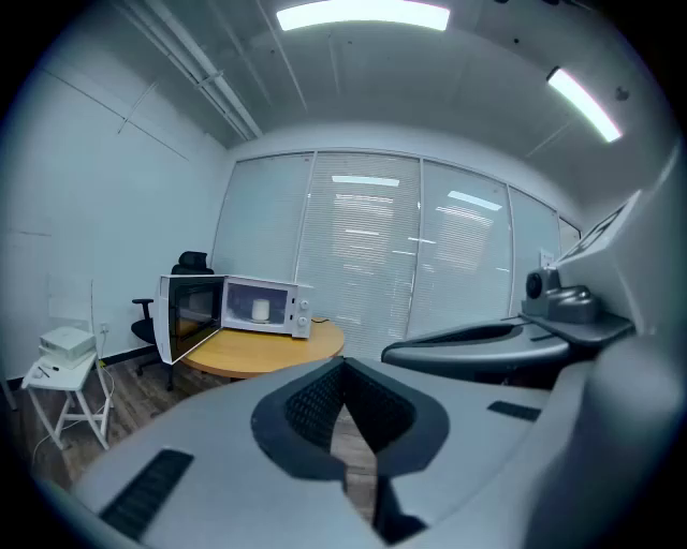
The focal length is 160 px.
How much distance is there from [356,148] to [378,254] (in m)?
1.202

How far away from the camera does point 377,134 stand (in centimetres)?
147.1

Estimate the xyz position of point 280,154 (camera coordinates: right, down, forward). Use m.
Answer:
(-0.746, -1.451, 1.605)

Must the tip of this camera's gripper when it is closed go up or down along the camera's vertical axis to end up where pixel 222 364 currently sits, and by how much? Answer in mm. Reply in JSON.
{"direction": "down", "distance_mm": 226}

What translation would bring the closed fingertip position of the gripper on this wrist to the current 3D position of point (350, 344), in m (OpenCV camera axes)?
(0.059, 0.580, 1.304)

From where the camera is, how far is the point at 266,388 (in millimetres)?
61

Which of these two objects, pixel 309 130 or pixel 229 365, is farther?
pixel 309 130

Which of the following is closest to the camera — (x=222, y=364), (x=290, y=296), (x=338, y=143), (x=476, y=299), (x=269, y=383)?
(x=269, y=383)

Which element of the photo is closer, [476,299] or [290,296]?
[290,296]

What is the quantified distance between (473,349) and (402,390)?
44 millimetres

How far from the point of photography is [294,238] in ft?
5.027

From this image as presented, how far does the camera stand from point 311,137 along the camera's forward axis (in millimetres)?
1562

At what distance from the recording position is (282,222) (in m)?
1.558

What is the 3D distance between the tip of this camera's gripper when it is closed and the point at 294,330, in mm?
697

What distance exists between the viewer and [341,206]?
1.489 m

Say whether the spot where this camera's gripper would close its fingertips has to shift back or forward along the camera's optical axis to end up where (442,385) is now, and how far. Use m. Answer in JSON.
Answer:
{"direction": "back", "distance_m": 0.048}

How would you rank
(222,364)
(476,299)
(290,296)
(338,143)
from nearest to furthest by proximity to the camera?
(222,364)
(290,296)
(476,299)
(338,143)

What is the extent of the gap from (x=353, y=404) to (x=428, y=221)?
5.312 ft

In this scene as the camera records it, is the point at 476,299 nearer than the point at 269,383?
No

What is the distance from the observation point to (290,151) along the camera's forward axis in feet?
5.169

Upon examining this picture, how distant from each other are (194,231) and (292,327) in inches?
75.34

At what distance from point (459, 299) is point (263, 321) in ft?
5.167

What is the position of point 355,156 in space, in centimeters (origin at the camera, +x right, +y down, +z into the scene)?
(13.6, -128.3, 149.7)

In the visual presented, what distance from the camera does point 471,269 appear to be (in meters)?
1.298

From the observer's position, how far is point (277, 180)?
1.596 meters

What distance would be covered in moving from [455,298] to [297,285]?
1.375m

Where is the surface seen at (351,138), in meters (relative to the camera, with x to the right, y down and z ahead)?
(0.095, -1.546, 1.503)
